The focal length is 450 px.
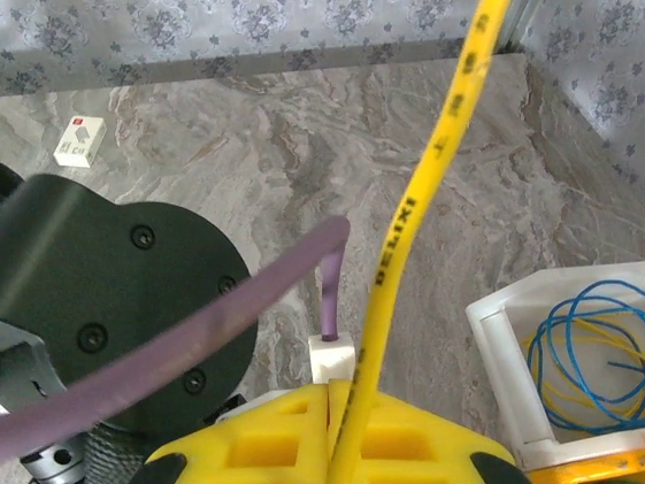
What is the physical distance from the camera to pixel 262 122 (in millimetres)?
495

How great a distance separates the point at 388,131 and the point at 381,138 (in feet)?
0.048

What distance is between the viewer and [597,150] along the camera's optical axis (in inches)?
20.46

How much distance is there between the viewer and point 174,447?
67mm

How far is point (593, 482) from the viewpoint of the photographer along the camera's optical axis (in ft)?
1.003

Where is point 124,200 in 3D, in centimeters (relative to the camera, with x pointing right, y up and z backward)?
(-18.7, 3.9, -42.2)

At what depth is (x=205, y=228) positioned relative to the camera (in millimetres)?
126

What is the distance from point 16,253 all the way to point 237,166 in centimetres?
37.5

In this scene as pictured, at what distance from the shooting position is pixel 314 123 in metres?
0.501

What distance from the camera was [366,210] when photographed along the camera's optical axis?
1.445 feet

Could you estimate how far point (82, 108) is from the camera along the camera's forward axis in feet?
1.584

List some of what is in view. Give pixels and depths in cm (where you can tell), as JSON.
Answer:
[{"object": "white tray", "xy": [506, 338], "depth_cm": 33.1}, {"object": "yellow cable", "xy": [437, 154]}]

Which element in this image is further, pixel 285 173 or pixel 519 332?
pixel 285 173

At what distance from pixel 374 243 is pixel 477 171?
0.155 metres

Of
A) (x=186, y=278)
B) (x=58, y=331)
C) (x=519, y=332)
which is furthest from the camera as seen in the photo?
(x=519, y=332)

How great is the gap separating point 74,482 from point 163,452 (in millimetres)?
126

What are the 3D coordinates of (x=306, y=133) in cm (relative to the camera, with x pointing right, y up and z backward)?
(-1.8, 11.9, -49.1)

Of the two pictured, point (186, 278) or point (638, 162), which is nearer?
point (186, 278)
